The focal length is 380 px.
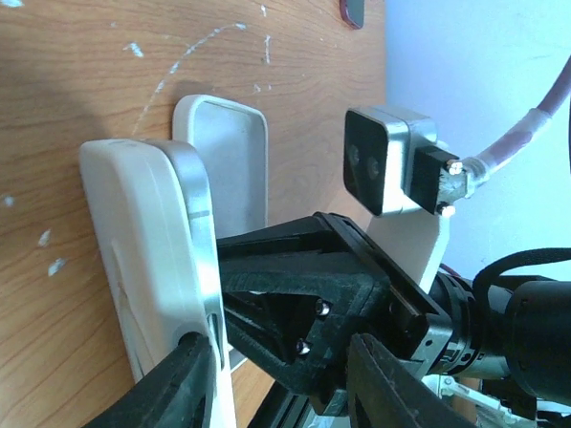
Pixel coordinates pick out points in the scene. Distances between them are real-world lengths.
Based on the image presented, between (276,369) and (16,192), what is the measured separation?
0.120 m

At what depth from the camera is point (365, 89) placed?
512mm

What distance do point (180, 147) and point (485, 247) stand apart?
2.318 feet

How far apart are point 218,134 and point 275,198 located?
88mm

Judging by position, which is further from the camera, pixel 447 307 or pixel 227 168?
pixel 227 168

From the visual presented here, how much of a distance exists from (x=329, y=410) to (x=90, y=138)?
0.147 m

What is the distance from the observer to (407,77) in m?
0.647

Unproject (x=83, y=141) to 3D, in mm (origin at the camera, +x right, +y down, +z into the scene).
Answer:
(-73, -26, 133)

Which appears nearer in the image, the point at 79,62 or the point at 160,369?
the point at 160,369

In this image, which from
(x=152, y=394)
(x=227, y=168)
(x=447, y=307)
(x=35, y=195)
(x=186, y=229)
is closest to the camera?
(x=152, y=394)

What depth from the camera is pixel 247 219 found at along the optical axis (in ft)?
0.773

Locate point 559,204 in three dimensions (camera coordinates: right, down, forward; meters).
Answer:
(0.440, -0.015, 0.610)

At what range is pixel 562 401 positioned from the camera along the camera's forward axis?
161mm

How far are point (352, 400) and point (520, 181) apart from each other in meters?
0.661

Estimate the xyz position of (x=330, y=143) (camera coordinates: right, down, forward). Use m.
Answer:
(0.046, -0.072, 0.388)

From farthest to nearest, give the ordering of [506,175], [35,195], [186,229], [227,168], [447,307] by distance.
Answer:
[506,175]
[227,168]
[447,307]
[35,195]
[186,229]

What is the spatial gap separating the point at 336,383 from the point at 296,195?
0.597 feet

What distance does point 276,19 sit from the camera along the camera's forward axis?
26.6cm

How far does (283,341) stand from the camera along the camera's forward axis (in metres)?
0.169

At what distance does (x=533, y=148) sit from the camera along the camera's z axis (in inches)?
23.85

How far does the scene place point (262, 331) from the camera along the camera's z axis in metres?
0.172

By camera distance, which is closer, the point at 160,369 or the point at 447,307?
the point at 160,369

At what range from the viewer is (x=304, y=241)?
18.2cm
